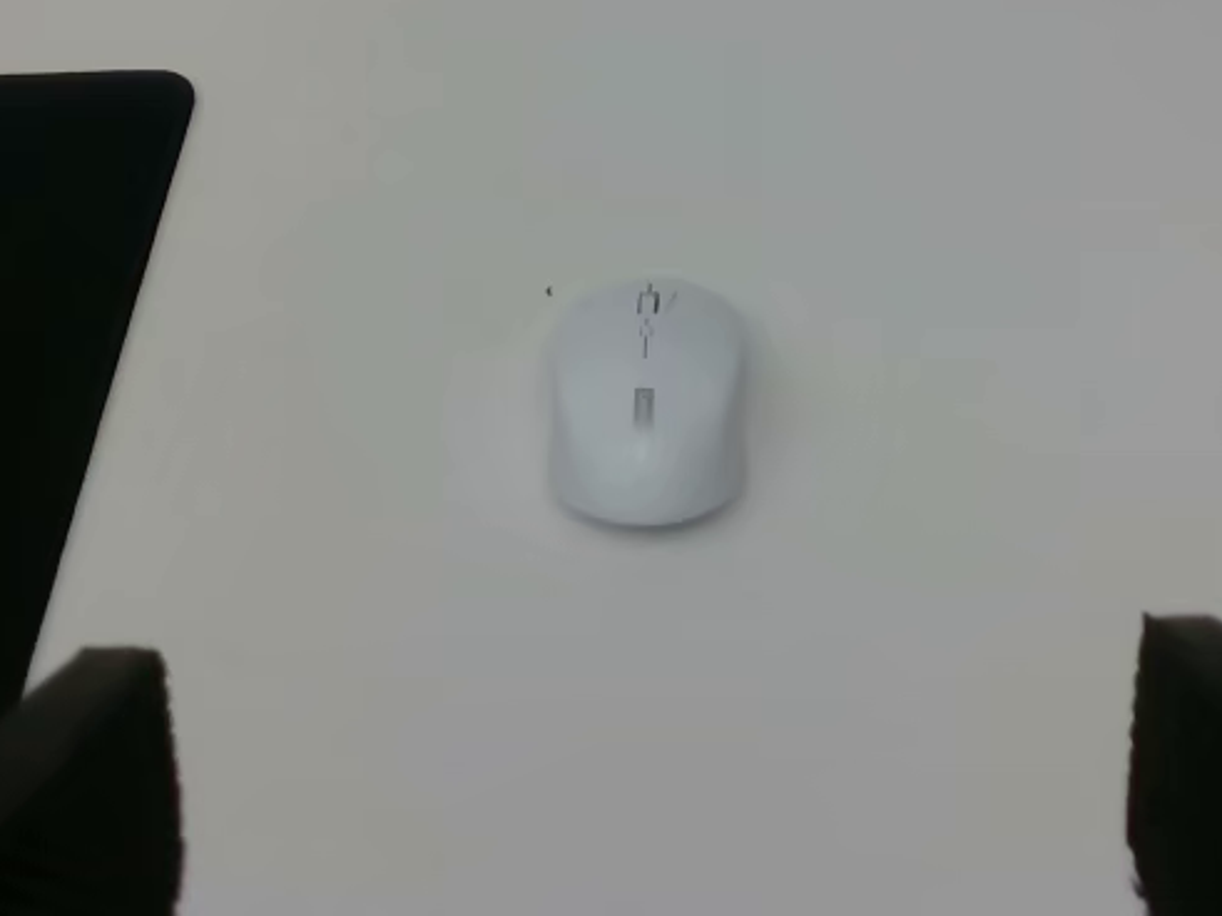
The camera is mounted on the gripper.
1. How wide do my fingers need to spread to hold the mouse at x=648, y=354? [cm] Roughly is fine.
6
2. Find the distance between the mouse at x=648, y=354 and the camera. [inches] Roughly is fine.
19
